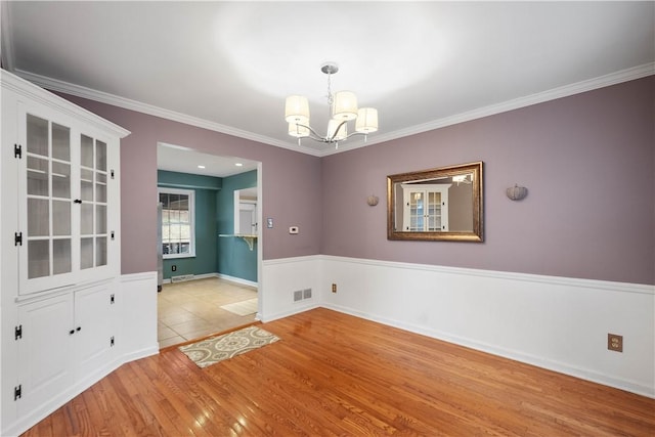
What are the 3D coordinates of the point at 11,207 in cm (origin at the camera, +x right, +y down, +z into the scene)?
(-206, -7, 191)

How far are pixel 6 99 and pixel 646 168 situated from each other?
186 inches

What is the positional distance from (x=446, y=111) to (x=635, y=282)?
2.30 meters

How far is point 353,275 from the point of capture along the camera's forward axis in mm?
4488

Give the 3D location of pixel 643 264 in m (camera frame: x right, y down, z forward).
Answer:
(2.61, 0.38, 2.42)

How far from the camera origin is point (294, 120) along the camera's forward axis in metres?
2.21

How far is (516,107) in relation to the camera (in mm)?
3035

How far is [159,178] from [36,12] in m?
5.14

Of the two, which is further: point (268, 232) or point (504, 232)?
point (268, 232)

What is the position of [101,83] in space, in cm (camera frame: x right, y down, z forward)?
(-201, -120, 261)

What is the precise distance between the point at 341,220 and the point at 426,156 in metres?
1.64

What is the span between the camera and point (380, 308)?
414 cm

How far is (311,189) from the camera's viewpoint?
488cm

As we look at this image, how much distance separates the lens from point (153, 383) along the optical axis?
101 inches

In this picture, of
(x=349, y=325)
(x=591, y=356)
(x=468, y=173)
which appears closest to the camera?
(x=591, y=356)

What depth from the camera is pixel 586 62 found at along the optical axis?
2.33 metres

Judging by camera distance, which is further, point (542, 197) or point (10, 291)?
point (542, 197)

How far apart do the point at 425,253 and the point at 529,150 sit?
158 cm

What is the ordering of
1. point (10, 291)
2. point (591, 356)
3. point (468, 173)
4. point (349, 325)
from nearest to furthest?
1. point (10, 291)
2. point (591, 356)
3. point (468, 173)
4. point (349, 325)

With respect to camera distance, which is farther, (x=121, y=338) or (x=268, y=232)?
(x=268, y=232)

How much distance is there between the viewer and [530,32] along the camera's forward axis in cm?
195

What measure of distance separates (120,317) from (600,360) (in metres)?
4.45

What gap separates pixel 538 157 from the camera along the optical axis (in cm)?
291
